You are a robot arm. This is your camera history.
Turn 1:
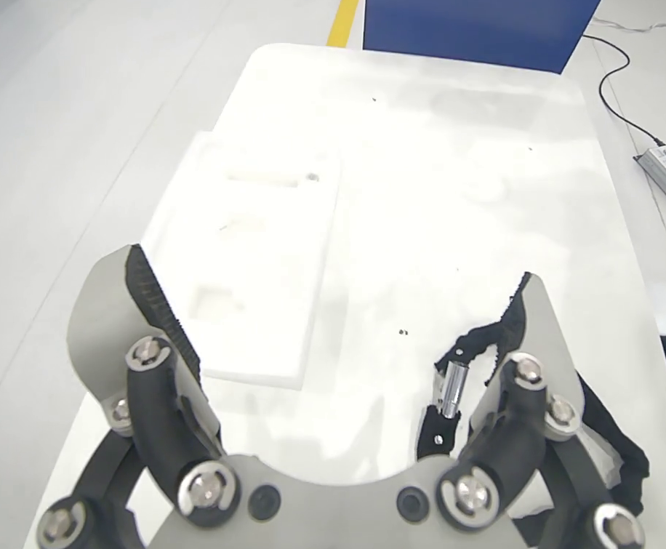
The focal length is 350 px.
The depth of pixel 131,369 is 8.3 centimetres.
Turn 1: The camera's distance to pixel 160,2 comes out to 187.4 centimetres.
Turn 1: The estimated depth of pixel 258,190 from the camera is 42.7 centimetres.
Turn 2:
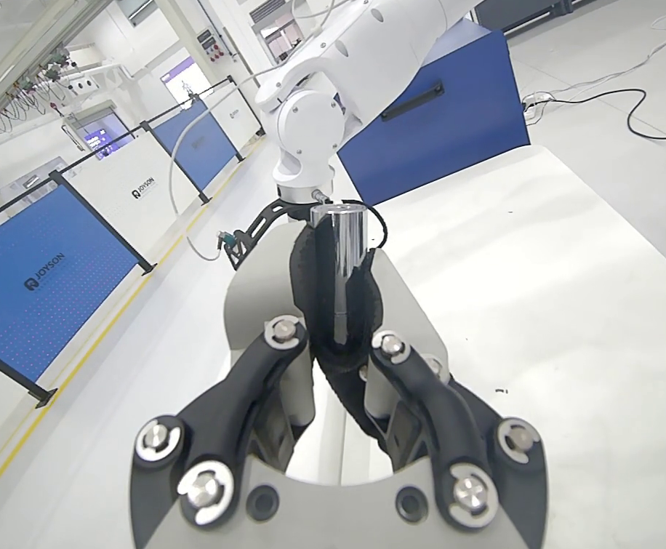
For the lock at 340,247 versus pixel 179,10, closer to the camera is the lock at 340,247.
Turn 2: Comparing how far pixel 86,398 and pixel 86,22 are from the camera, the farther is pixel 86,22.
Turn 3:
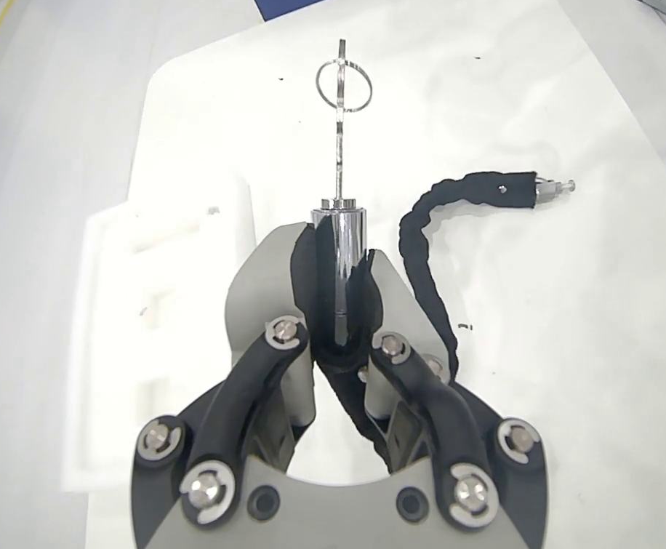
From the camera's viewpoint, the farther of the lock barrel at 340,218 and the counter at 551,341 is the counter.
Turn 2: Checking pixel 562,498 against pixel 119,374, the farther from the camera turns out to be pixel 119,374.
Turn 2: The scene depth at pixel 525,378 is 34.2 centimetres.
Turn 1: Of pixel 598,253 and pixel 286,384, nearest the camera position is pixel 286,384.
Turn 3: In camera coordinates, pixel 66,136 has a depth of 167.1 centimetres.
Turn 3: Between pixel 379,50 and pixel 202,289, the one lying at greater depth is pixel 379,50.
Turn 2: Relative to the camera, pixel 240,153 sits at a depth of 565.4 centimetres.
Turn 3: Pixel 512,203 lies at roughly 31.4 centimetres from the camera.
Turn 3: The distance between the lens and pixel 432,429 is 7.1 centimetres.
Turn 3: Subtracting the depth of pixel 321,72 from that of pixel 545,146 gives -12.5 centimetres.
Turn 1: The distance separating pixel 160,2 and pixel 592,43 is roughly 241.7 centimetres.
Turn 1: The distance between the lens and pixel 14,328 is 101.6 centimetres.
